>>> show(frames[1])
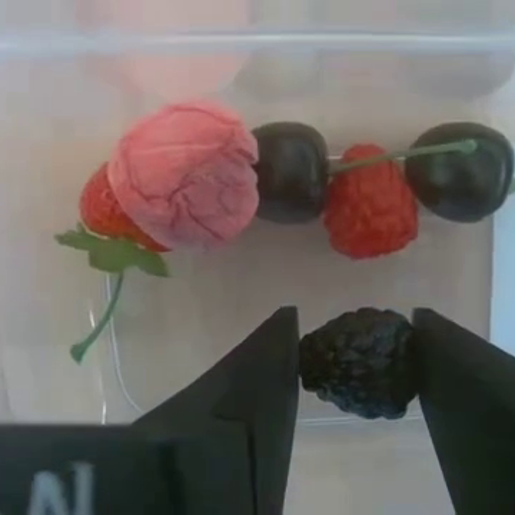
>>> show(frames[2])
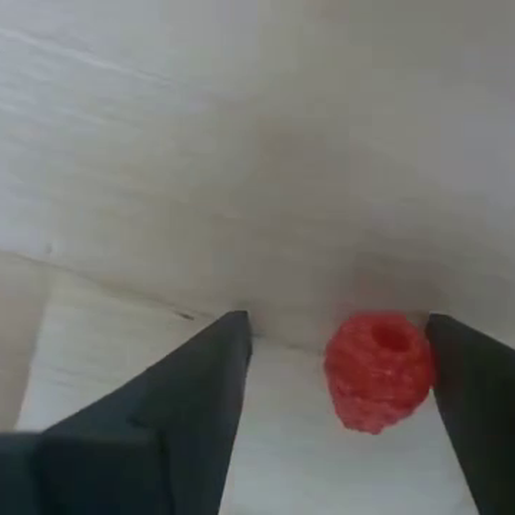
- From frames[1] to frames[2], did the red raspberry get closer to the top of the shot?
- No.
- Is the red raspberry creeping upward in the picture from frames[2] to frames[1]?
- Yes.
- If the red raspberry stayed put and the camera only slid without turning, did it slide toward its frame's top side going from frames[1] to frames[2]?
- Yes.
